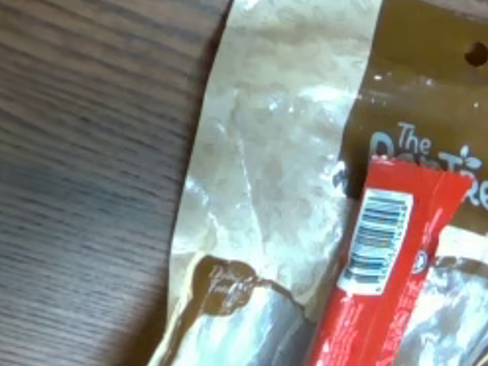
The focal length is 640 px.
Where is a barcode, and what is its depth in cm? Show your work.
Location: (386, 205)
Endpoints: (361, 293), (391, 191)
Size in pixels = √((391 − 361)² + (293 − 191)²) = 106 px
True size ≈ 3.3 cm
Depth = focal length × true size ÷ size in pixels = 640 × 3.3 ÷ 106 = 19.9 cm
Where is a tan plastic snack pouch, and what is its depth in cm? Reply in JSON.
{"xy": [359, 73], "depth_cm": 19.8}
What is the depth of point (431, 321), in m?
0.219
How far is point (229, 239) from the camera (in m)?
0.213
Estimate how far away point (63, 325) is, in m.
0.232
